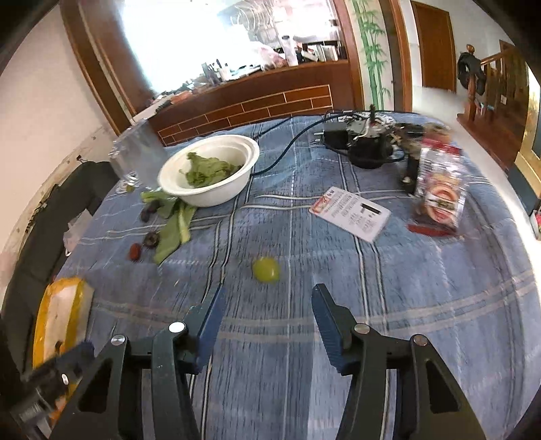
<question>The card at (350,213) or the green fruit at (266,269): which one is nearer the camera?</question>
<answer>the green fruit</answer>
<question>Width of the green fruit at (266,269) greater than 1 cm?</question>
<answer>yes</answer>
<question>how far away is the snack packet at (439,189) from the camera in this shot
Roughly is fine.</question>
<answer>0.15 m</answer>
